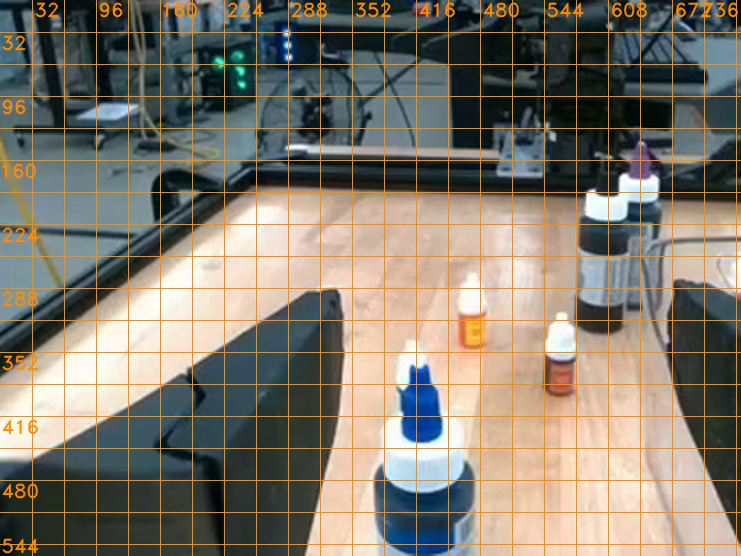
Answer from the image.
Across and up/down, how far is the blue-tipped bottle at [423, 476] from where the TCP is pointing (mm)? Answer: left by 14 millimetres, down by 112 millimetres
